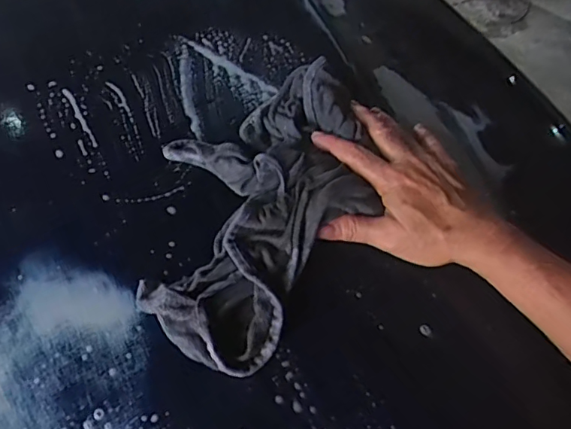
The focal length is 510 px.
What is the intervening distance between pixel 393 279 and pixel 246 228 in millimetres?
127

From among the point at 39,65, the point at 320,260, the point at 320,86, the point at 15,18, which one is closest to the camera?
the point at 320,260

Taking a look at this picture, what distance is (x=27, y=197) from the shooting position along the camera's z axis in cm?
44.0

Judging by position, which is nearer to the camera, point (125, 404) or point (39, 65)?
point (125, 404)

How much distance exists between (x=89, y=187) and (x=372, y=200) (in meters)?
0.248

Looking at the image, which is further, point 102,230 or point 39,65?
point 39,65

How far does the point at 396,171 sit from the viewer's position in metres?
0.434

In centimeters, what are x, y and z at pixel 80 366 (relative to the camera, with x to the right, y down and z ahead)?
(-14.6, 10.8, 36.0)

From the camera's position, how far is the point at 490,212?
0.417 meters

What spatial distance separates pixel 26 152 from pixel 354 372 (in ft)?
1.158

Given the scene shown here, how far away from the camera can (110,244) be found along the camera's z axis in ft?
1.360

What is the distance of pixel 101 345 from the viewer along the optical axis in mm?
369

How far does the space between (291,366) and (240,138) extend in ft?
0.729

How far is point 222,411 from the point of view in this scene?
0.348 m

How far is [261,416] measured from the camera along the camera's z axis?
351 mm

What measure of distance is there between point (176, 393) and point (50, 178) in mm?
229

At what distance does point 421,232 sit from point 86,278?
0.268m

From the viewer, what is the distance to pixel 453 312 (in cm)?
41.7

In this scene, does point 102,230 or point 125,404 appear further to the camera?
point 102,230

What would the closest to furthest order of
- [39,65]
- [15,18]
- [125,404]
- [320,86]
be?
[125,404]
[320,86]
[39,65]
[15,18]

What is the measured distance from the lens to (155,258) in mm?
411

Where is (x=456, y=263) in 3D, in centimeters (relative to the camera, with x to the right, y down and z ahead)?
(14.0, 4.0, 41.4)

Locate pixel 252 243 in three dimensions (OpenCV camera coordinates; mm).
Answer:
(-27, 23, 409)
